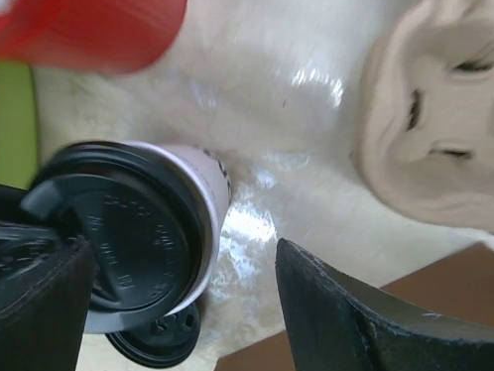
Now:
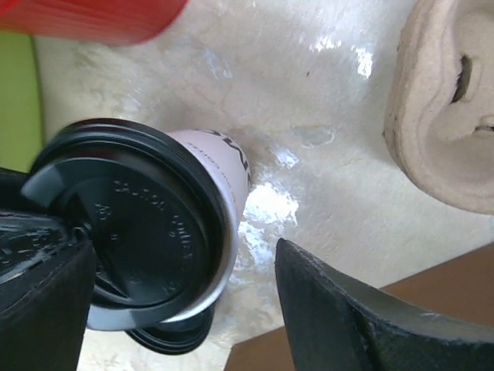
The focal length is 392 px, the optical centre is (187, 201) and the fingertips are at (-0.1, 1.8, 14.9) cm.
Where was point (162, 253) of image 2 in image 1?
[148, 259]
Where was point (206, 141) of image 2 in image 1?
[194, 161]
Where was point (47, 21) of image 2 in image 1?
[51, 54]
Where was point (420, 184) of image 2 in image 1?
[381, 197]
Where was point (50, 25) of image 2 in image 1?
[53, 58]
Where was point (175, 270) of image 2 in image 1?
[159, 275]
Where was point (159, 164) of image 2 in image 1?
[147, 180]
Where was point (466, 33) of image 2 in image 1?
[417, 71]
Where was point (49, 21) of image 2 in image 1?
[53, 54]
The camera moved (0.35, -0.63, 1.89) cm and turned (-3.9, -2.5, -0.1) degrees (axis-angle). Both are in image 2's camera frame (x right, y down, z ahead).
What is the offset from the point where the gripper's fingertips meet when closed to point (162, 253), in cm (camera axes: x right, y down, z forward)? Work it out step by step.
In image 1: (148, 259)
Lens distortion: small
Without the rotation = (148, 259) rotated by (3.9, 2.5, 0.1) degrees = (165, 232)
Shift in y = 232 - 253 = -21 px
Pixels from centre = 232 - 201 = 31 px
Depth = (focal length * move down - pixels from centre * move ahead) / shift = (392 * (-0.63) - 31 * 1.89) / (-21) = (-246.96 - 58.59) / (-21) = -305.55 / (-21) = 14.6 cm
Right of the camera = (x - centre x) * depth / focal length = (162 - 187) * 14.6 / 392 = -0.9 cm
Down from the camera = (y - centre y) * depth / focal length = (253 - 201) * 14.6 / 392 = 1.9 cm
Offset = (right, down, depth) - fingertips = (-0.9, 1.9, 14.6) - (-0.1, 1.8, 14.9) = (-0.8, 0.1, -0.3) cm
Is that point where the fingertips would close? yes
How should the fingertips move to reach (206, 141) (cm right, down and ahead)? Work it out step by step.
In image 1: (194, 161)
Lens distortion: small
Without the rotation = (194, 161) rotated by (3.9, 2.5, 0.1) degrees = (211, 134)
Shift in y = 134 - 141 = -7 px, too small to triangulate
Estimated depth: about 20.3 cm
Right of the camera = (x - centre x) * depth / focal length = (206 - 187) * 20.3 / 392 = 1.0 cm
Down from the camera = (y - centre y) * depth / focal length = (141 - 201) * 20.3 / 392 = -3.1 cm
Offset = (right, down, depth) - fingertips = (1.0, -3.1, 20.3) - (-0.1, 1.8, 14.9) = (1.1, -4.9, 5.4) cm
Is that point where the fingertips would close? no
